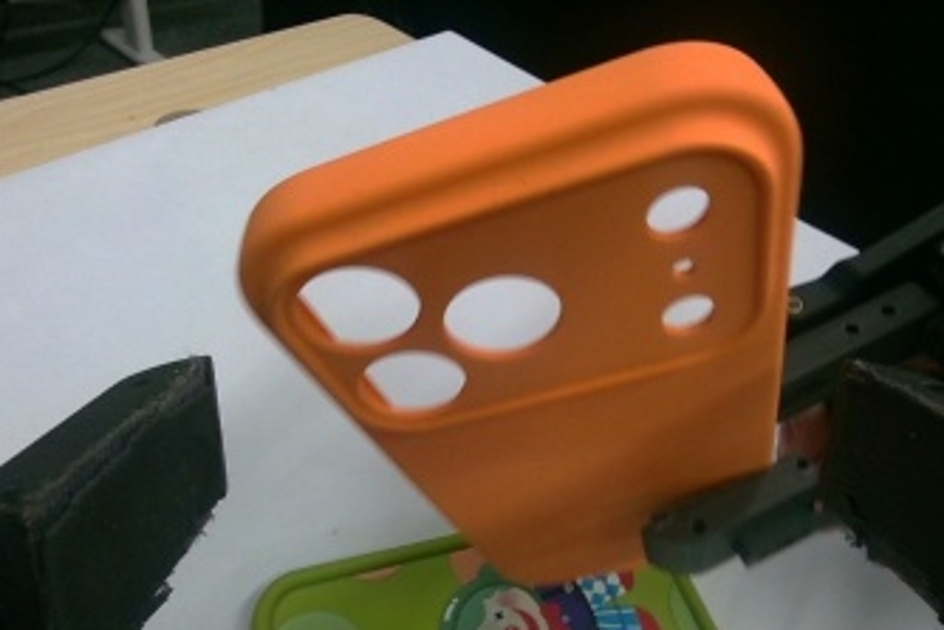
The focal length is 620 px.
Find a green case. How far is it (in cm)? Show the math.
Location: (411, 611)
Edges: (258, 607), (702, 607)
Size in the image = 702 − 258 = 444 px
Actual size ≈ 15.1 cm
Depth = focal length × actual size ÷ size in the image = 620 × 15.1 ÷ 444 = 21.1 cm
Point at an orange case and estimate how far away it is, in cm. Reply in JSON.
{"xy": [606, 419], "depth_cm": 11.0}
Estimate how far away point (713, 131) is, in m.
0.068
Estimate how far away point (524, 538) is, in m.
0.149
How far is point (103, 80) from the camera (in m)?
0.400
